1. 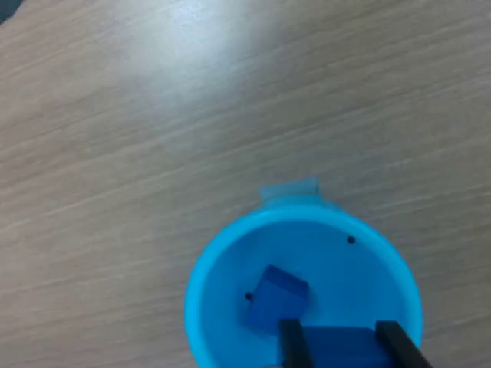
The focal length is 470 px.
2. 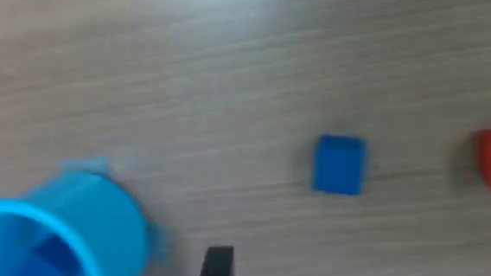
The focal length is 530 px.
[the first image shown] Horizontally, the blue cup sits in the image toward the right.
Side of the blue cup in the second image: left.
